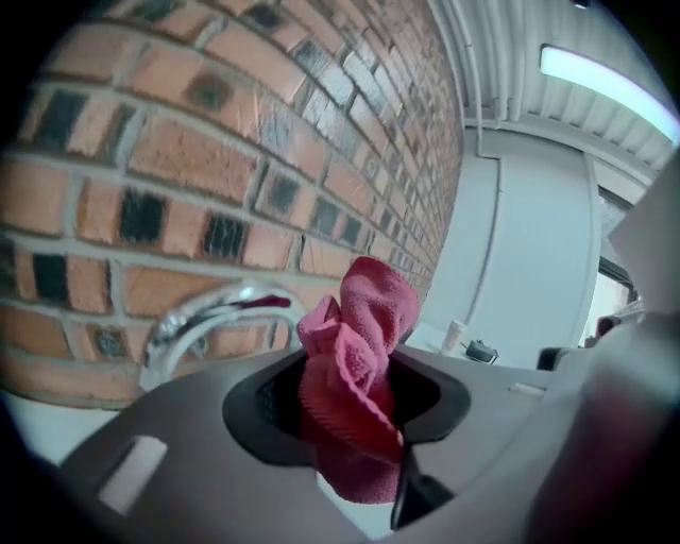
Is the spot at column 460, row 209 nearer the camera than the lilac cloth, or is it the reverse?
not found
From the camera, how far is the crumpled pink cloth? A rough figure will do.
69 millimeters
